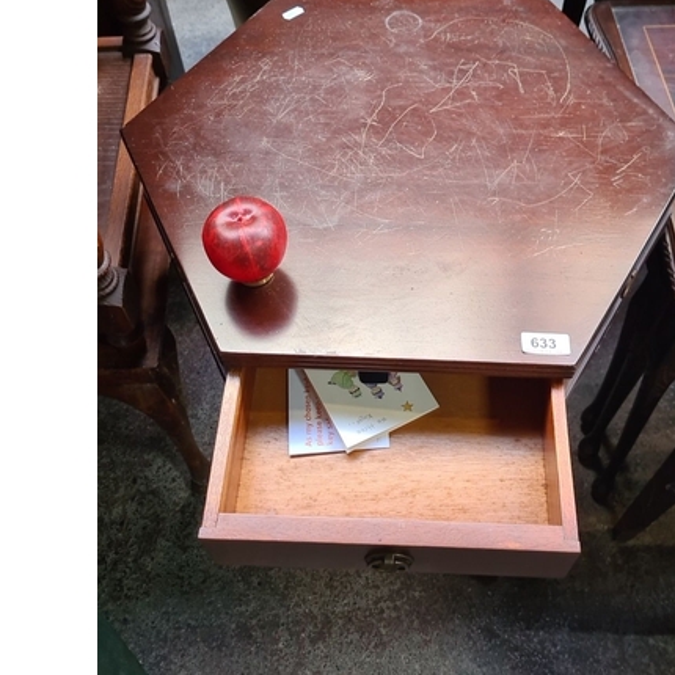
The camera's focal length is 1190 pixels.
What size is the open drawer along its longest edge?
31 centimeters.

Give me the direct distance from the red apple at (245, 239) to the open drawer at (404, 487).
26 centimeters.

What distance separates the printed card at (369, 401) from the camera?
107 centimeters.

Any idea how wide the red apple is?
7 centimeters.

